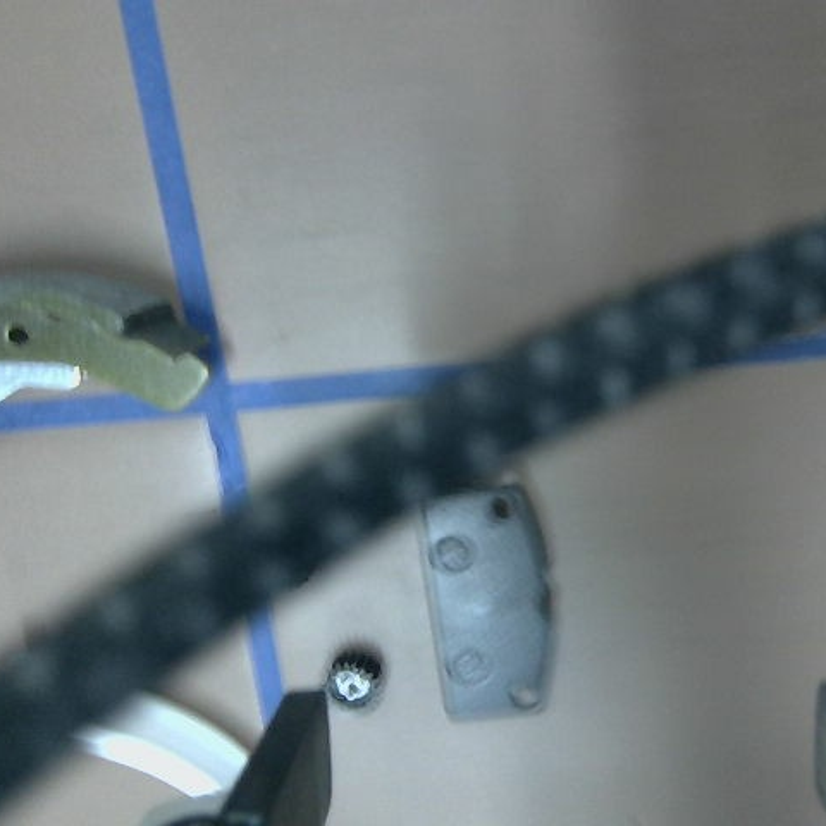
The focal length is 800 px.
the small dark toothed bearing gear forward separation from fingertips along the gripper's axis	12.5 cm
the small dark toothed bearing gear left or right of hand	left
